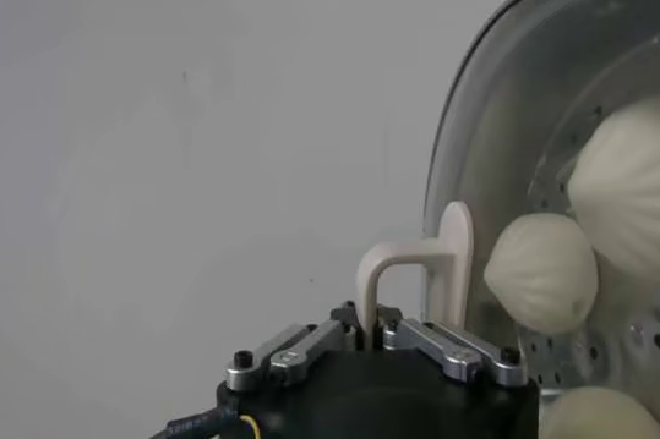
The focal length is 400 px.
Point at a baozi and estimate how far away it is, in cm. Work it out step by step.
Pixel: (652, 186)
Opposite edges: (648, 99), (648, 280)
Span in pixels = 280 − 99 = 181 px
Physical span ≈ 7.3 cm
Depth = focal length × physical span / span in pixels = 400 × 7.3 / 181 = 16.1 cm
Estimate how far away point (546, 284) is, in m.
0.23
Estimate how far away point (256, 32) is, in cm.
41.6
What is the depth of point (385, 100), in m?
0.43
